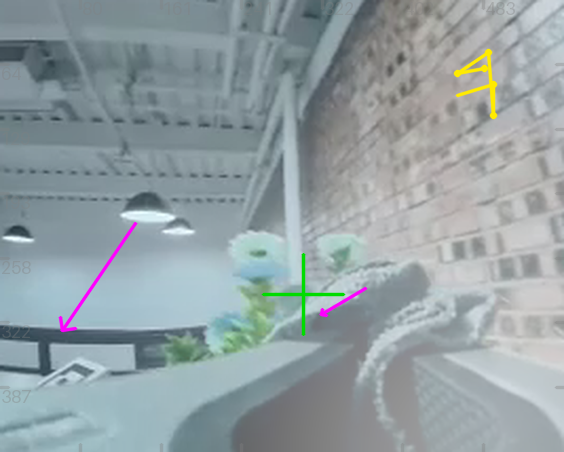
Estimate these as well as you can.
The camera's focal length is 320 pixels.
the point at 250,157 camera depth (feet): 13
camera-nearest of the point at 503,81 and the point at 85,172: point at 503,81
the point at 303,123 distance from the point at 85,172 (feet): 12
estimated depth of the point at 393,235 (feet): 3
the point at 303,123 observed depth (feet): 7
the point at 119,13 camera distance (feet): 6
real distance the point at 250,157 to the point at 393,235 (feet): 10
